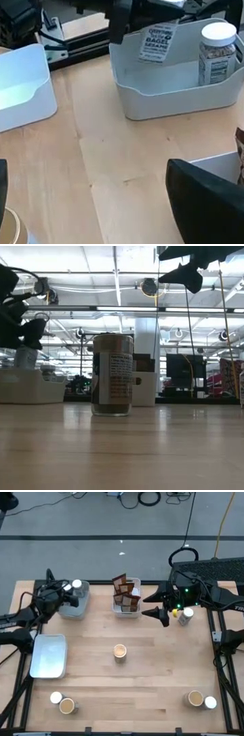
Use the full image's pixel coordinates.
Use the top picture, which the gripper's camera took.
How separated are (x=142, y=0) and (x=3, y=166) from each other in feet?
1.209

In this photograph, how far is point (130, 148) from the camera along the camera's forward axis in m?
0.481

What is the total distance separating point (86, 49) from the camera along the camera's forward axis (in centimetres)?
65.4

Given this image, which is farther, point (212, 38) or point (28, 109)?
point (28, 109)

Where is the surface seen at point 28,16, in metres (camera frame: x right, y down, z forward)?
(-0.176, -0.200, 0.546)

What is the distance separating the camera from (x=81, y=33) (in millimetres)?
716

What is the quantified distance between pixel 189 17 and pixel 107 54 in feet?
0.601

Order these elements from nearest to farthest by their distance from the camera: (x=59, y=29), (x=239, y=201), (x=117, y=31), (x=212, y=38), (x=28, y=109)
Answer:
(x=239, y=201) < (x=117, y=31) < (x=212, y=38) < (x=28, y=109) < (x=59, y=29)

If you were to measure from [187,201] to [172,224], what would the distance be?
1.046 ft

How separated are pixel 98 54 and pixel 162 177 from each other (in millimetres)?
323

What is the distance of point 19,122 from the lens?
528 mm

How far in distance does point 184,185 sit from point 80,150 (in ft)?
1.313

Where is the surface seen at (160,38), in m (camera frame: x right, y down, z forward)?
(0.053, -0.123, 0.467)

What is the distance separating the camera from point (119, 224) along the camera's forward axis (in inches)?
15.72

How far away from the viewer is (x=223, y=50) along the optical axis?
46.8 centimetres

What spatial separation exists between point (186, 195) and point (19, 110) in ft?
1.492

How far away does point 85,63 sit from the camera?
25.47 inches

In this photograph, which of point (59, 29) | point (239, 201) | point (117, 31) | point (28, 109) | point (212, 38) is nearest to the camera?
point (239, 201)

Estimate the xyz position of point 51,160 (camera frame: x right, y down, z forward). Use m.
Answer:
(-0.115, 0.062, 0.479)

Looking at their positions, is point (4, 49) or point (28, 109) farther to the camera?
point (4, 49)

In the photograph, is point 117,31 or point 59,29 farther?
point 59,29

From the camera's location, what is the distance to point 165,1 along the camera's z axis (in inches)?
16.74

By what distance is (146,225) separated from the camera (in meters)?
0.396
